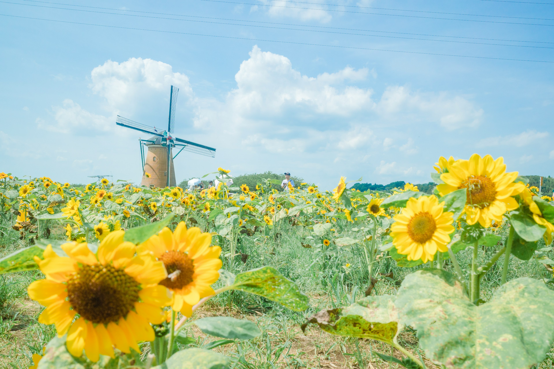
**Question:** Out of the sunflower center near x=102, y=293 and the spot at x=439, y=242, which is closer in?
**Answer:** Between the sunflower center near x=102, y=293 and the spot at x=439, y=242, the one that comes first in depth is the sunflower center near x=102, y=293.

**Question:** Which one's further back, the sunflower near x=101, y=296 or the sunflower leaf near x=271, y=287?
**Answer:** Out of the sunflower near x=101, y=296 and the sunflower leaf near x=271, y=287, the one further from the camera is the sunflower leaf.

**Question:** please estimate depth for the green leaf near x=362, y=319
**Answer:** Seen from the camera, the green leaf near x=362, y=319 lies at a depth of 0.610 m.

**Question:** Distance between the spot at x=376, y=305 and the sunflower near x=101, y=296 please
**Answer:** The sunflower near x=101, y=296 lies at a distance from the spot at x=376, y=305 of about 0.435 m.

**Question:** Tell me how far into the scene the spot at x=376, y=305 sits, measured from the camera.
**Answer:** The range from the camera to the spot at x=376, y=305 is 0.652 m.

